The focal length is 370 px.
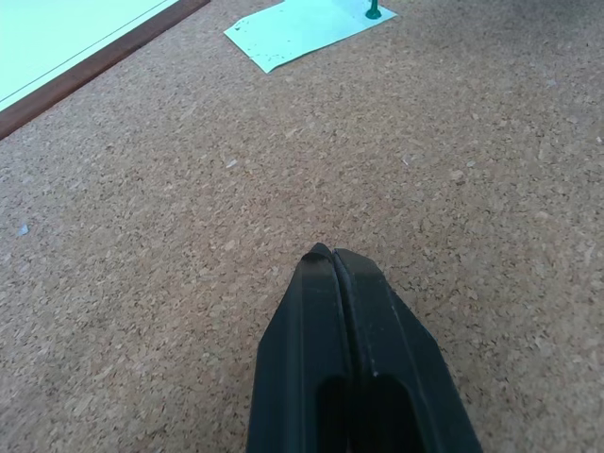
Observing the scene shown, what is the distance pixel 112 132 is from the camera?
16.1 centimetres

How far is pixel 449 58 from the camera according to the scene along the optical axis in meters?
0.160

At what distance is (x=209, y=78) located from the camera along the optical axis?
0.176 meters

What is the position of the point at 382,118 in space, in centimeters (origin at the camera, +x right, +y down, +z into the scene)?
(3.0, -4.2, 14.3)

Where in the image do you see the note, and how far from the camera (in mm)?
(307, 28), 191 mm

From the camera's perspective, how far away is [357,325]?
6.6 centimetres

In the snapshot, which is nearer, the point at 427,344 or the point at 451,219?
the point at 427,344

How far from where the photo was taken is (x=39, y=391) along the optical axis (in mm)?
99

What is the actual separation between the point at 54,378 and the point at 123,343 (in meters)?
0.020

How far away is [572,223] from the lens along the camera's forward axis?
0.107 metres

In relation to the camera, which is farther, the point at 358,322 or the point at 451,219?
the point at 451,219

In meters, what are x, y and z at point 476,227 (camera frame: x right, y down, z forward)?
(0.051, 0.000, 0.110)

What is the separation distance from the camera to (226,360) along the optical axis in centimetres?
9.7

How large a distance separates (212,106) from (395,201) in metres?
0.093

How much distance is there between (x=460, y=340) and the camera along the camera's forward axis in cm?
9.2

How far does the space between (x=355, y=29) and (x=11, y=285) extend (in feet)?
0.592

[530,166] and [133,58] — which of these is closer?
[530,166]

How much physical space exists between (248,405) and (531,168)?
0.111 meters
